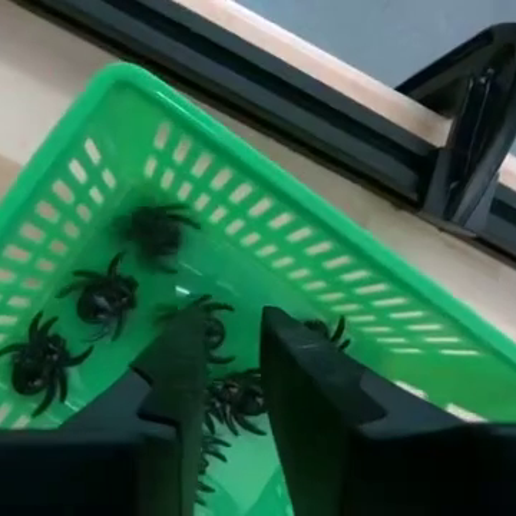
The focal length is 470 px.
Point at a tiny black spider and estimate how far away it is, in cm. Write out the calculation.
Position in the image: (151, 227)
Endpoints: (141, 253), (181, 215)
Size in pixels = sqrt((181 - 141)^2 + (253 - 215)^2) = 55 px
Actual size ≈ 2.0 cm
Distance from the camera = focal length * actual size / size in pixels = 470 * 2.0 / 55 = 17.1 cm
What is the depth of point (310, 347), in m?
0.085
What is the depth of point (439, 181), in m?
0.163
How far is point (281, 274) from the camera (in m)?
0.171
